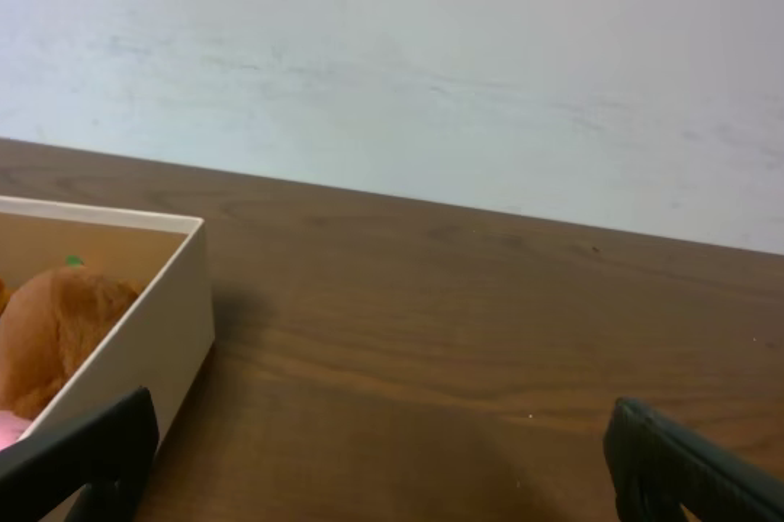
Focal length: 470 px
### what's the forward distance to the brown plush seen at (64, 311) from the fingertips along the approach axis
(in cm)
12.4 cm forward.

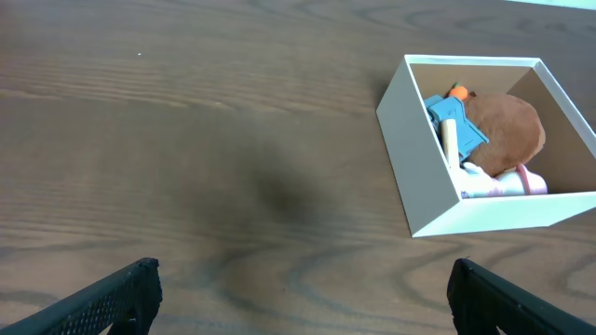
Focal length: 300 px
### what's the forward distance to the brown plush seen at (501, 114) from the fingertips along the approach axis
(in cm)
26.4 cm forward.

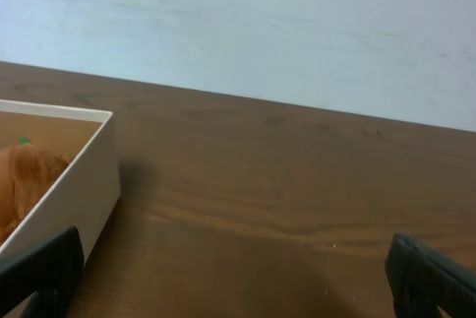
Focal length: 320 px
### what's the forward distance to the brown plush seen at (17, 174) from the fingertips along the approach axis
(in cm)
12.4 cm forward.

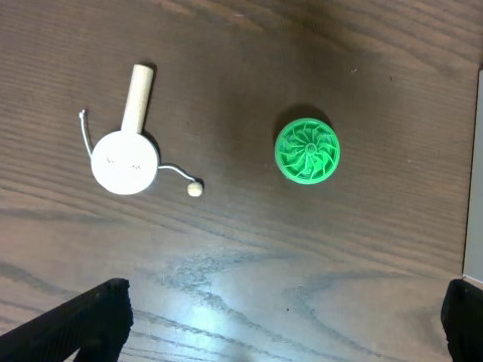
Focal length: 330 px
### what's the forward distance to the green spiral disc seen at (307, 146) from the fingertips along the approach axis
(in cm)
16.7 cm forward.

